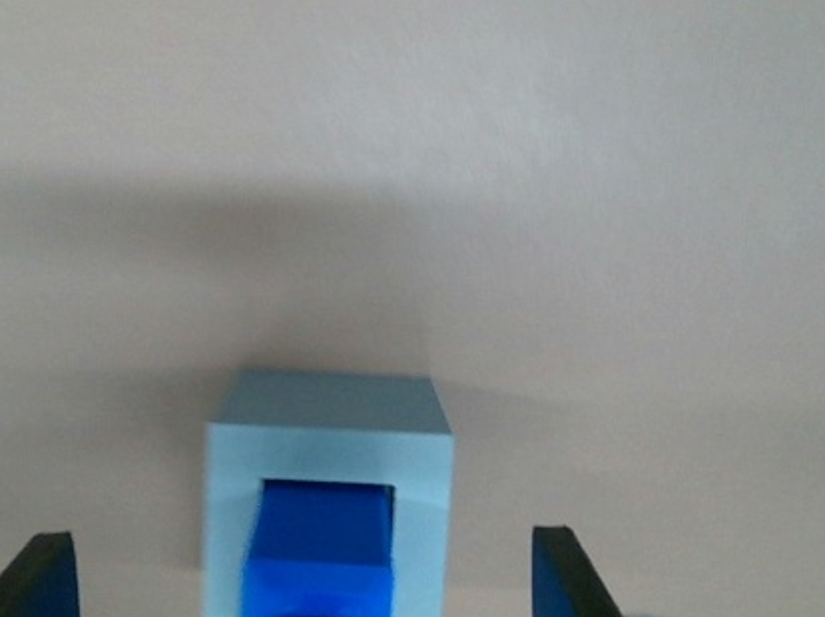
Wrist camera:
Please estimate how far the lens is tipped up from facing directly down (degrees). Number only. 12
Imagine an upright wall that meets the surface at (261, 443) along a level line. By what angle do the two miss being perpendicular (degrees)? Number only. 2
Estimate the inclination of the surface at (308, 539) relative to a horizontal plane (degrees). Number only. 90
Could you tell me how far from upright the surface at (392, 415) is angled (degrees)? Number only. 0
